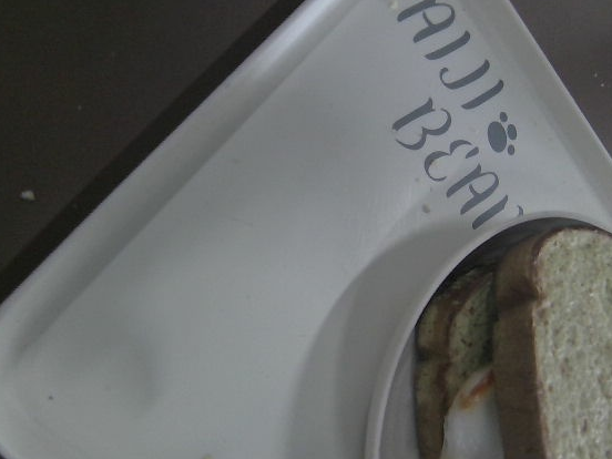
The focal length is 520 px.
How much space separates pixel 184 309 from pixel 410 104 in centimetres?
13.0

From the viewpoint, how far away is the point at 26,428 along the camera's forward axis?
0.519ft

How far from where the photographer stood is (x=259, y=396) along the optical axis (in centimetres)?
19.6

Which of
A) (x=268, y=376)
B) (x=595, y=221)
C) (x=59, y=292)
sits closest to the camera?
(x=59, y=292)

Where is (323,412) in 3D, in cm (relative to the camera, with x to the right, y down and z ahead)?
(0.7, 7.5, 20.8)

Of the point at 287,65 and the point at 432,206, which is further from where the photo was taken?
the point at 432,206

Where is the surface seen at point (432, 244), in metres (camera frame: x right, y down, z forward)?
(0.057, 0.007, 0.233)

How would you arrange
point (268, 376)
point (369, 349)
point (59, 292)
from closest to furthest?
point (59, 292) < point (268, 376) < point (369, 349)

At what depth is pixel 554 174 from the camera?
27.0cm

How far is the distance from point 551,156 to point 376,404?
0.515 feet

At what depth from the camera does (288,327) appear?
20.2cm

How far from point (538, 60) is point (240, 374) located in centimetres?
21.2

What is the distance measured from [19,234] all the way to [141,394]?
0.217ft

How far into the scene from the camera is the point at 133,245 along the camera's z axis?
0.579ft

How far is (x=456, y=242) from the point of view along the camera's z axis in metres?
0.239

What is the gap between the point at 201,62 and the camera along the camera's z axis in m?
0.188

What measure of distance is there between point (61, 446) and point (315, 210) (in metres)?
0.121

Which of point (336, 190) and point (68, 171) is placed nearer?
point (68, 171)

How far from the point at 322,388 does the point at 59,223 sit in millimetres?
116

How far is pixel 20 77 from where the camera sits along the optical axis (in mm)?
163

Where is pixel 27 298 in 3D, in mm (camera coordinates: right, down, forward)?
(-86, 21, 158)

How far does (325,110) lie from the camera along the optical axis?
0.210 metres

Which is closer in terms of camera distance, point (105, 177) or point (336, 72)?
point (105, 177)
